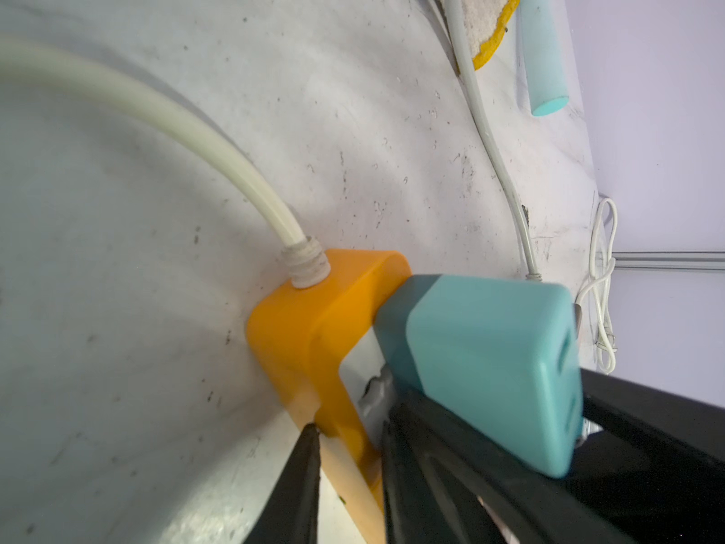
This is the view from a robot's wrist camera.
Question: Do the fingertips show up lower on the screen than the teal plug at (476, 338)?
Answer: Yes.

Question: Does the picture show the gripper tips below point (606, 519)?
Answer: No.

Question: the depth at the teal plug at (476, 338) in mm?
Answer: 68 millimetres.

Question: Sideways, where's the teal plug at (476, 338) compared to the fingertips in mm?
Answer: Right: 28 millimetres.

